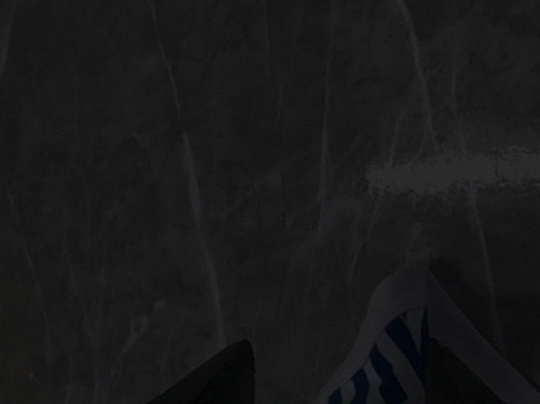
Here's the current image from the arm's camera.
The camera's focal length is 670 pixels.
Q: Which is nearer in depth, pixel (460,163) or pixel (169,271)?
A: pixel (460,163)
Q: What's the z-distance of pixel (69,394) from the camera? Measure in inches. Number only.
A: 12.6
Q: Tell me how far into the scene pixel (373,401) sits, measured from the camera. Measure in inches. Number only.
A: 7.0
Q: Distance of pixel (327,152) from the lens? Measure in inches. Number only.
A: 8.1
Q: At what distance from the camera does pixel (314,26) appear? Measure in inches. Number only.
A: 8.1
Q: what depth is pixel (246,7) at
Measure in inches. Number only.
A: 8.8
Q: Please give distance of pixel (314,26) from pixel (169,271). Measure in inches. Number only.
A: 4.3
